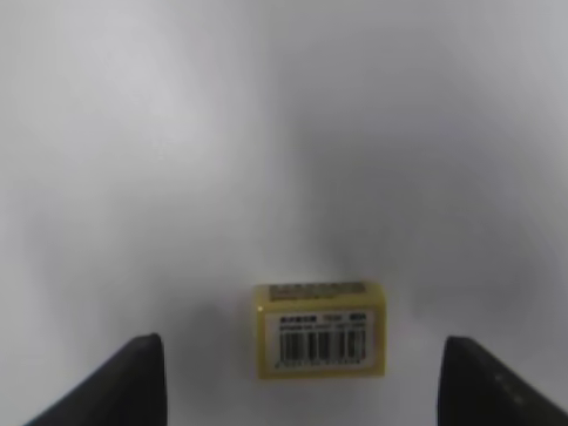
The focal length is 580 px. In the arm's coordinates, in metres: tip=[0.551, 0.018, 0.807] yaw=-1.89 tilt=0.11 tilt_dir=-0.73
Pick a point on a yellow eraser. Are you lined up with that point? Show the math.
Yellow eraser: pixel (318, 330)
Spot straight below the gripper: (296, 346)
Gap right in the picture ~ 0.005 m
Gap up in the picture ~ 0.004 m
Picture right, in the arm's axes = (cos(yaw), sin(yaw)) = (cos(-1.89), sin(-1.89)) = (-0.314, -0.949)
Picture up, in the arm's axes = (-sin(yaw), cos(yaw)) = (0.949, -0.314)
Move = gap right * picture right + gap up * picture up = 0.005 * (-0.314, -0.949) + 0.004 * (0.949, -0.314) = (0.002, -0.006) m
Target = tip + move = (0.551, 0.018) + (0.002, -0.006) = (0.553, 0.012) m
Distance to move = sqrt(0.002**2 + (-0.006)**2) = 0.006 m
Lined up (within 0.02 m)? 0.006 < 0.02, so yes
